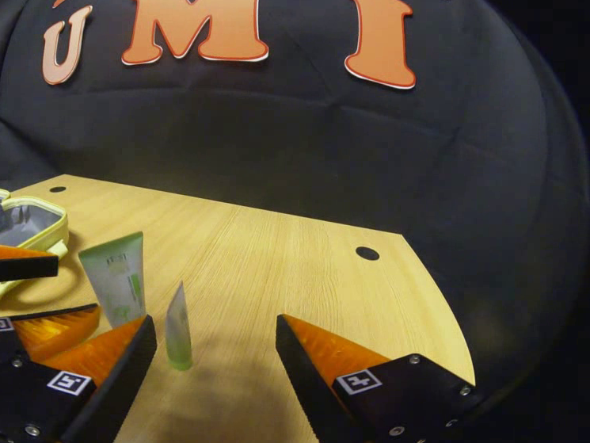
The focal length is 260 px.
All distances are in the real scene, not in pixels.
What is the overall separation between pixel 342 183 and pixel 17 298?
64.2 cm

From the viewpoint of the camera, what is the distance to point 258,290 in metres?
0.36

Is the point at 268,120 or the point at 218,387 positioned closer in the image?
the point at 218,387

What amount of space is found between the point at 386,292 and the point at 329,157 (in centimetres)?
32.0

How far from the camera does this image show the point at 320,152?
20.41 inches

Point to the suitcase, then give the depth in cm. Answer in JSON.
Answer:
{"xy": [1, 218], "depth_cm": 22.6}

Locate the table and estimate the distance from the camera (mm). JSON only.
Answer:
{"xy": [257, 252], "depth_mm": 448}

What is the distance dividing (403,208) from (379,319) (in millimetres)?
322

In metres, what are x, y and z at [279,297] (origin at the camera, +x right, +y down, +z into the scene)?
(-0.017, 0.124, 0.354)

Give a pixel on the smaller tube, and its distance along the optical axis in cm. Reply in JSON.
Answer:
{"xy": [179, 328], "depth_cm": 18.1}

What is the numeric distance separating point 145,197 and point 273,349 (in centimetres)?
51.3

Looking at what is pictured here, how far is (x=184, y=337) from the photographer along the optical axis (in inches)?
7.39

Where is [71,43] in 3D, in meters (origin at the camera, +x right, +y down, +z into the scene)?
(-0.566, -0.596, 0.327)

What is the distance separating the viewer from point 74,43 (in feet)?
1.07

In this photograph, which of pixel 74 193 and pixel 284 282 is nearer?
pixel 284 282

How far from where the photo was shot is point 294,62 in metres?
0.41

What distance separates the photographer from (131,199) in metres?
0.53

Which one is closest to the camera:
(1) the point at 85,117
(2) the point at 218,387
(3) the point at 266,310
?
(2) the point at 218,387

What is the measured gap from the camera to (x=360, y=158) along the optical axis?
1.703 ft

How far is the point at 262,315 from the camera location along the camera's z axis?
12.36 inches
